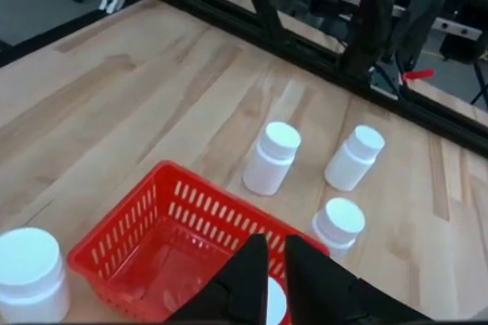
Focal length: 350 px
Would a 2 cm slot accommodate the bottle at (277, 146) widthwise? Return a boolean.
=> false
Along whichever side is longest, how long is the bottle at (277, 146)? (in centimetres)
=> about 7.7 cm
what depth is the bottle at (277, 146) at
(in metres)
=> about 0.326 m
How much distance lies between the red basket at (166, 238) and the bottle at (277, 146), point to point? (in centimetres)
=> about 12.8 cm
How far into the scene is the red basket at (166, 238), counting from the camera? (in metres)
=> about 0.301 m
